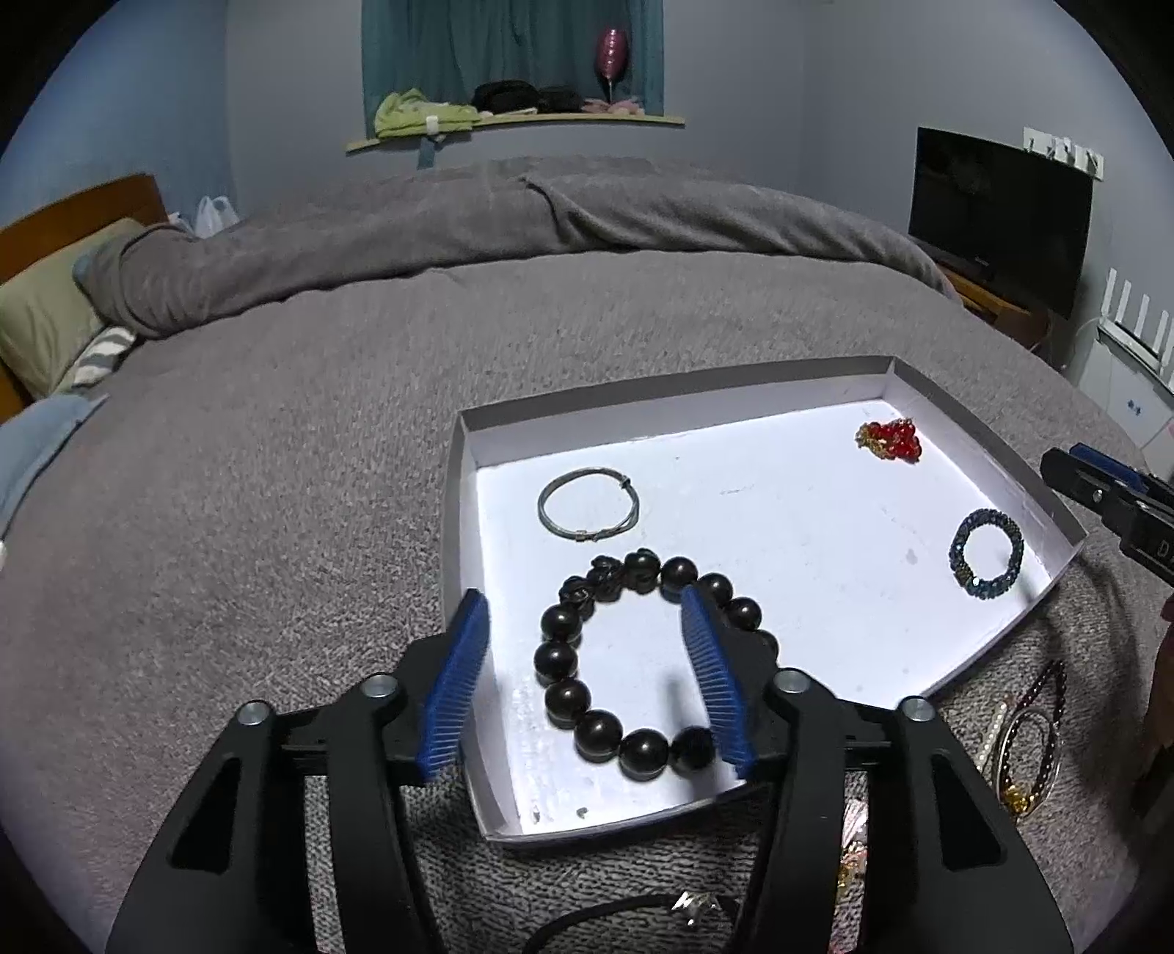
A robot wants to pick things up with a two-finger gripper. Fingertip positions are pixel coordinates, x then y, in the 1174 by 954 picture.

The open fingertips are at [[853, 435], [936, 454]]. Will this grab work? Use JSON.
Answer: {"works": false, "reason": "slips"}

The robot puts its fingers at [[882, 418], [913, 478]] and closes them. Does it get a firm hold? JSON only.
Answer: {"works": true}

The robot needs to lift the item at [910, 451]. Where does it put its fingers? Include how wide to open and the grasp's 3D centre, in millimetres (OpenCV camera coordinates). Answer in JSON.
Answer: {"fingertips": [[871, 419], [919, 470]], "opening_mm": 52, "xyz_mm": [187, -26, 229]}

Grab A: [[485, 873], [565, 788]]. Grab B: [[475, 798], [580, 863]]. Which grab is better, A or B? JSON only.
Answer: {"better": "A", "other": "finger_hits_object"}

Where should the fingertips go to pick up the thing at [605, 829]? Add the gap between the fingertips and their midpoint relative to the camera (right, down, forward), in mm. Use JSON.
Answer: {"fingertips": [[492, 878], [563, 788]], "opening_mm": 35, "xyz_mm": [-16, 94, 95]}

